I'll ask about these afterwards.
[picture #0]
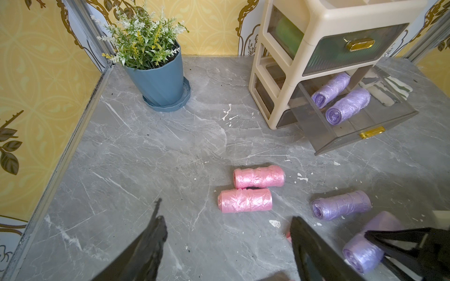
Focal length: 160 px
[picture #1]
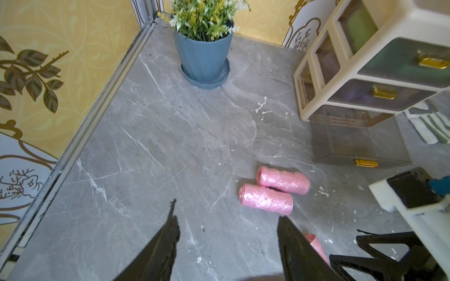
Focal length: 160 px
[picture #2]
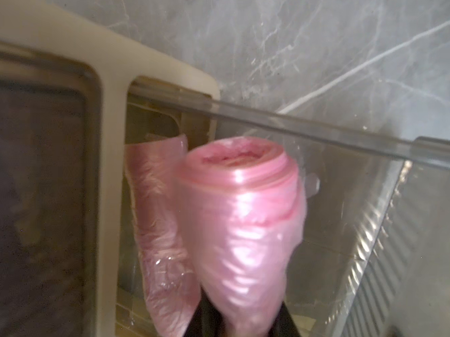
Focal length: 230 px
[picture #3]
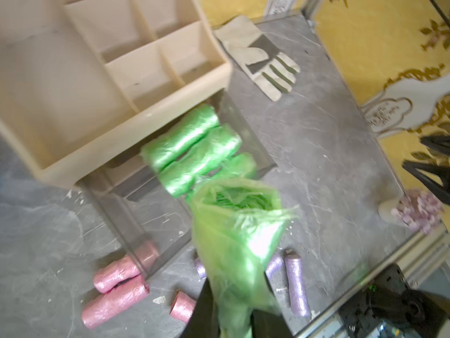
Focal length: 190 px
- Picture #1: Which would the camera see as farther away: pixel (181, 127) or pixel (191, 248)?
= pixel (181, 127)
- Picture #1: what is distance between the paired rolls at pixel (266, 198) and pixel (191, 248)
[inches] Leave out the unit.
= 6.2
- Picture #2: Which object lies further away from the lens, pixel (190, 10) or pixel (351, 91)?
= pixel (190, 10)
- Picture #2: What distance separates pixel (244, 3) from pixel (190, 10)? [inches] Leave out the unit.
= 1.4
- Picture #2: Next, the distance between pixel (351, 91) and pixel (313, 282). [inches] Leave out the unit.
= 4.3
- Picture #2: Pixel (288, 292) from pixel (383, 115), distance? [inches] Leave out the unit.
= 4.5
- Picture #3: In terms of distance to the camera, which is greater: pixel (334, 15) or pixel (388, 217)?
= pixel (334, 15)
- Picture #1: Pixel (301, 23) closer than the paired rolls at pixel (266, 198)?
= no
